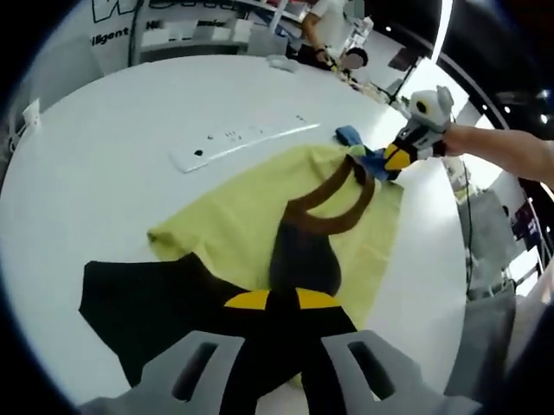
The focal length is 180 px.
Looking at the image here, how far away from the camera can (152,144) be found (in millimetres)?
180

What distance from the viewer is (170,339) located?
8.7 cm

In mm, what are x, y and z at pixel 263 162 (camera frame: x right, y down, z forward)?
(-21, -55, 221)

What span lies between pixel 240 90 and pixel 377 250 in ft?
1.321

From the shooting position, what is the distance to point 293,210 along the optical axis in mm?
186

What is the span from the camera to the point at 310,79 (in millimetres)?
656

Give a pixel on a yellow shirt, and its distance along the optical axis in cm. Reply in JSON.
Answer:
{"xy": [251, 217], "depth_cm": 17.0}

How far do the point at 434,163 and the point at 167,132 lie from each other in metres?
1.108

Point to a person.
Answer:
(325, 31)

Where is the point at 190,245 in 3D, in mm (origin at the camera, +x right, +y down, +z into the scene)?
(-70, 29, 129)

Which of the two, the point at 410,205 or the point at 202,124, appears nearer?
the point at 202,124

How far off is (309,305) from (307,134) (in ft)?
0.938

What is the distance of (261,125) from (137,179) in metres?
0.201

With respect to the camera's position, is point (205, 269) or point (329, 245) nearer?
point (205, 269)

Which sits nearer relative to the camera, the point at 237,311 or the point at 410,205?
the point at 237,311

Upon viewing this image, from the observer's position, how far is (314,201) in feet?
0.668

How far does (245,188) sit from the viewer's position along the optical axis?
0.611ft

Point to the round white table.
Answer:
(104,164)

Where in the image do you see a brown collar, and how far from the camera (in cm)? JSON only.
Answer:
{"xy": [332, 212], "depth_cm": 20.3}

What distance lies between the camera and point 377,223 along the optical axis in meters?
0.229

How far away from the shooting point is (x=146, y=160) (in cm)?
16.5

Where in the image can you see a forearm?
[502, 151]
